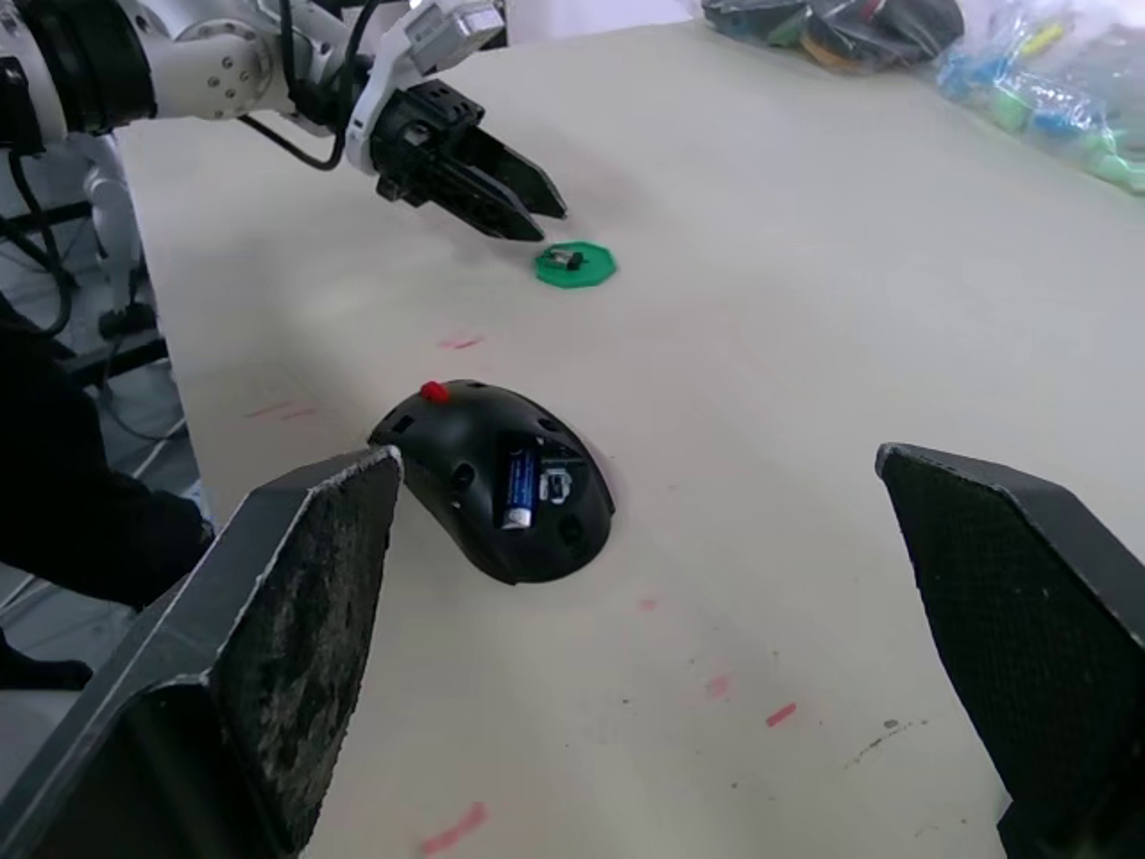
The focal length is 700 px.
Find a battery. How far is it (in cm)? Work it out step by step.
Position in the image: (523, 460)
Endpoints: (517, 528), (525, 448)
Apparent size = √((525 − 517)² + (528 − 448)²) = 80 px
Actual size ≈ 3.0 cm
Depth = focal length × actual size ÷ apparent size = 700 × 3.0 ÷ 80 = 26.2 cm
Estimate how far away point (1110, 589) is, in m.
0.062
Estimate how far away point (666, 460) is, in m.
0.289
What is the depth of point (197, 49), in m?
0.344
